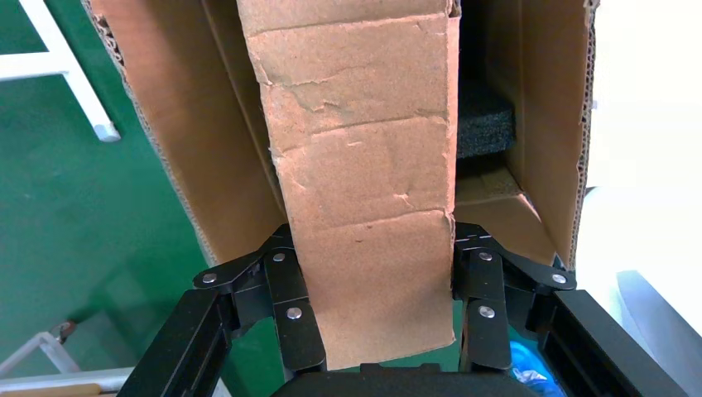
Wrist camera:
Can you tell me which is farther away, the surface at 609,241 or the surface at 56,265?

The surface at 56,265

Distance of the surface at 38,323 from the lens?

1674 millimetres

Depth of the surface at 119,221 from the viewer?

1364 millimetres

